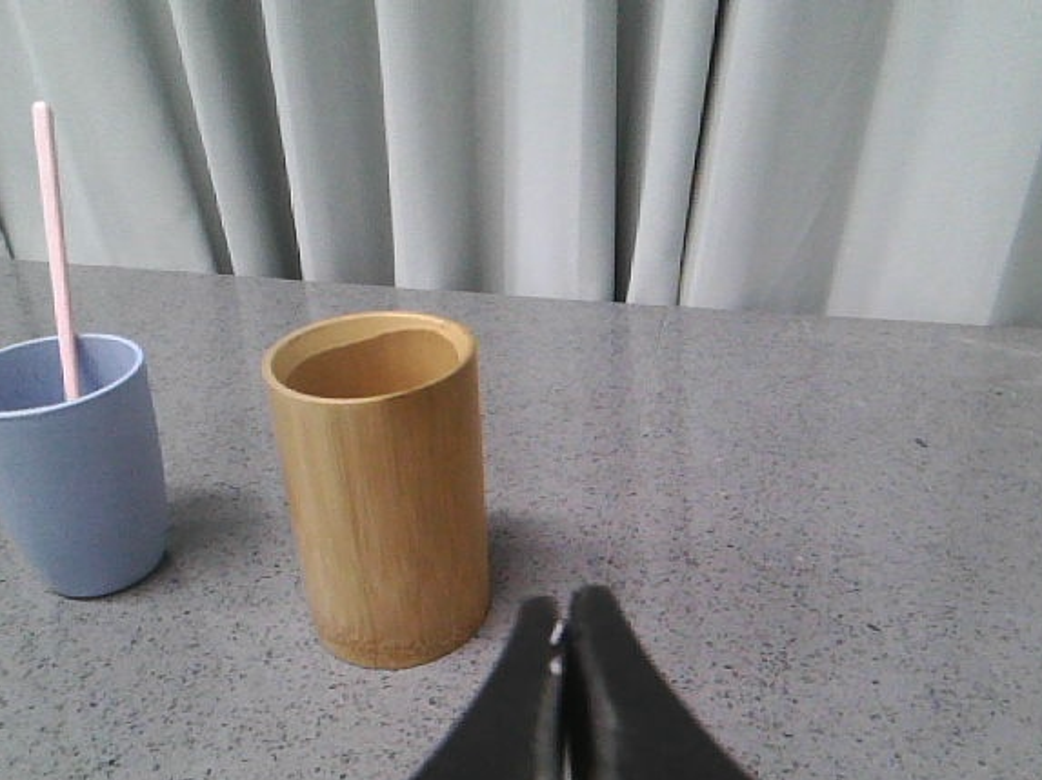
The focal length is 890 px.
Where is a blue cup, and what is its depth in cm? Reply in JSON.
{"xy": [75, 464], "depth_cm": 37.1}
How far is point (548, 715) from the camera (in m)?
0.084
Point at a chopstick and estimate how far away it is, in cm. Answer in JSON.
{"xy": [57, 248], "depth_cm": 40.5}
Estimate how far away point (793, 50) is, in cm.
62.1
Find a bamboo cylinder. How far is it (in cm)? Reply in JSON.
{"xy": [380, 482], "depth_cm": 32.5}
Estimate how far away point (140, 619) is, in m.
0.400
